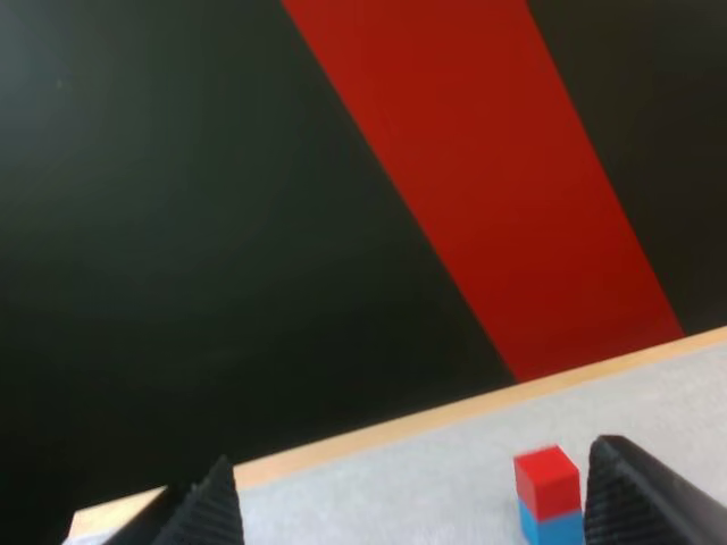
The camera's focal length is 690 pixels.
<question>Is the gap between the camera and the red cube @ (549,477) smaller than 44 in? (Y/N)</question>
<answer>Y</answer>
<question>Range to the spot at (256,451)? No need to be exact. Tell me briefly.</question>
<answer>Relative to the camera, the spot at (256,451) sits at a depth of 114 cm.</answer>
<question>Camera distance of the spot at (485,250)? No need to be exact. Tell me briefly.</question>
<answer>The spot at (485,250) is at a depth of 109 cm.</answer>
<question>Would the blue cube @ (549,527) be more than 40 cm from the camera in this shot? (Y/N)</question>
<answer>Y</answer>
